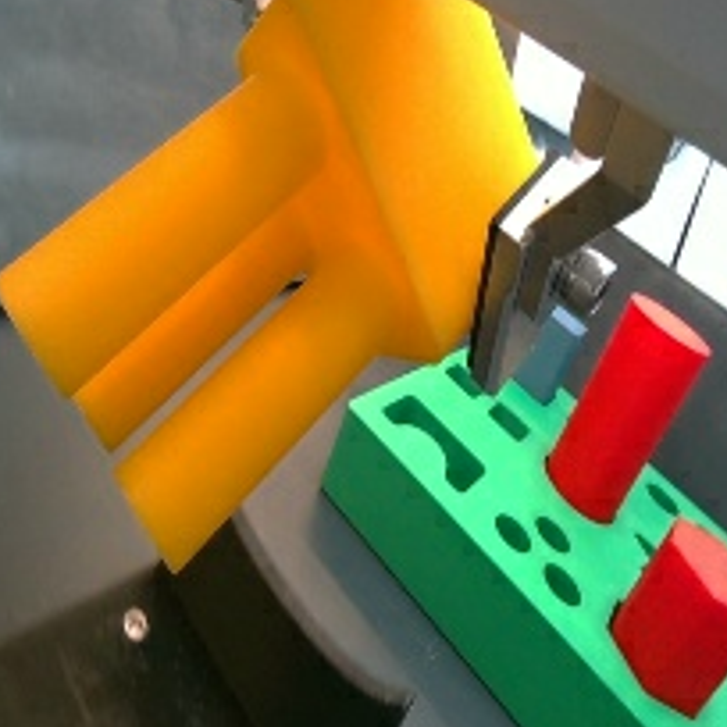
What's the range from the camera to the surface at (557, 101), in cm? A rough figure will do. Around 206 cm
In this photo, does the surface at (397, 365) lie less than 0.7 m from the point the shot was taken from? Yes
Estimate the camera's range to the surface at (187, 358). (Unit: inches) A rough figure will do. Around 5 in
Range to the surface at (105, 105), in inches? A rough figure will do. Around 16 in
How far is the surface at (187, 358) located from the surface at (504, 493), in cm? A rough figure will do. Around 25 cm
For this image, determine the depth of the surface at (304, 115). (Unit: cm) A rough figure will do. Around 11 cm
